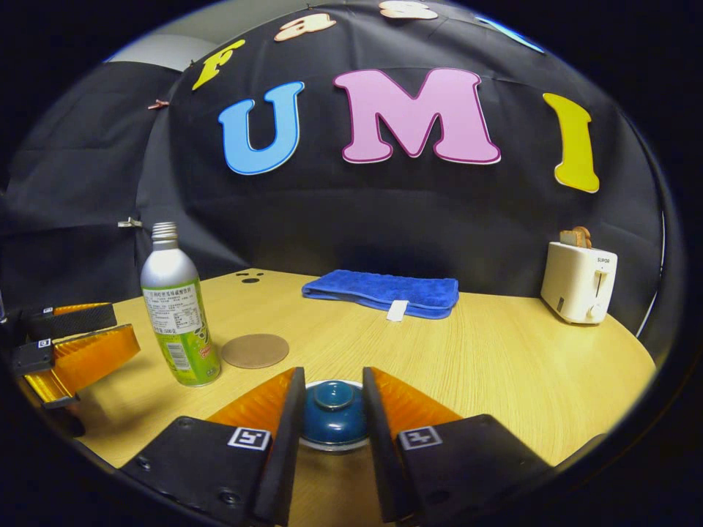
The round coaster is how far from the camera (centimetres)? -> 28.2
In this picture, how far from the camera is the spot at pixel (291, 354) (centimetres)? -> 29.1
Depth estimate for the spot at pixel (228, 331), please. Report lengths in centimetres. -> 34.6
How far is the teacup from where the picture was taken (centimetres)? -> 10.3
Say the depth of the bottle. Report lengths in centimetres. -> 16.4
